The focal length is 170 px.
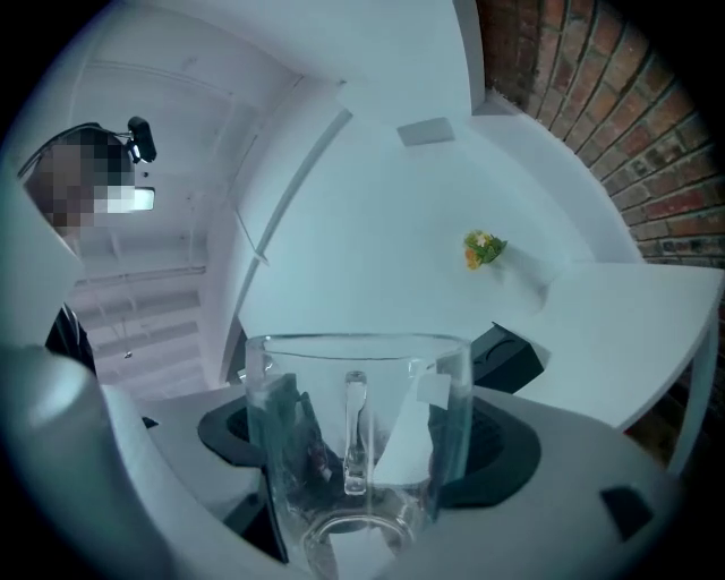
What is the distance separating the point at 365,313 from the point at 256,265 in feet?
3.762

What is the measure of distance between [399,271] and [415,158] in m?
0.540

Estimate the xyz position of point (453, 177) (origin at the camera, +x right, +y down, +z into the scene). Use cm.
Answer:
(38.4, -47.9, 59.0)

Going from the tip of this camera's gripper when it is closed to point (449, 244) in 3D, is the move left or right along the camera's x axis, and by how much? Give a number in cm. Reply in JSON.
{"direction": "right", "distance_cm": 36.5}

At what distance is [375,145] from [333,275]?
748 mm

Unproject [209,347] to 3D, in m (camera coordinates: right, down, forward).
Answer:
(-3.500, 1.275, 3.044)

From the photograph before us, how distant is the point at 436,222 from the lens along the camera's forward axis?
659mm

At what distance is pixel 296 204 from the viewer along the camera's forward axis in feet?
3.478

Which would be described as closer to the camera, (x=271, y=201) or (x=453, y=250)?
(x=453, y=250)

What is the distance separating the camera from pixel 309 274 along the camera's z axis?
1.063m

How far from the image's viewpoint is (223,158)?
1204mm

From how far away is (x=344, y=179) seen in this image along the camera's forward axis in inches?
33.47

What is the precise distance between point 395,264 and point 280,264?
0.892 metres

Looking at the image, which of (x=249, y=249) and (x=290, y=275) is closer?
(x=290, y=275)

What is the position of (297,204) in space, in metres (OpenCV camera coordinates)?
(-0.441, -0.593, 1.054)

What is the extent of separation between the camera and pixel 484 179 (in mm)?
529

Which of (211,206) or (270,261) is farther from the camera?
(211,206)

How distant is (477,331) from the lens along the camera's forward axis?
62.8cm

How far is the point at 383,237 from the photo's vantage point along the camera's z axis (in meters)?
0.787

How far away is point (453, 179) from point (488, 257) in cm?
38.1

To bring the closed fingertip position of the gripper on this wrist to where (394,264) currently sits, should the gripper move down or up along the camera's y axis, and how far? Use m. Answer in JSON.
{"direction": "up", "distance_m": 0.178}

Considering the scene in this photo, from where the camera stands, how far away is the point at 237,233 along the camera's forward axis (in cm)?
146.1

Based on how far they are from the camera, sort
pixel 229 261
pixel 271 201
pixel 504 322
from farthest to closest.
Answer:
pixel 229 261 → pixel 271 201 → pixel 504 322

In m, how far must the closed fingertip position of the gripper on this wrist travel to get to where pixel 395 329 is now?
0.742

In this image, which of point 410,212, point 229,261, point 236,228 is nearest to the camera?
point 410,212

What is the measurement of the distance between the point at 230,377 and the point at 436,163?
5.663 metres

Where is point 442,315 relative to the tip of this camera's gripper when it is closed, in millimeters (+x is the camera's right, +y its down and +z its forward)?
(354, 51, 592)
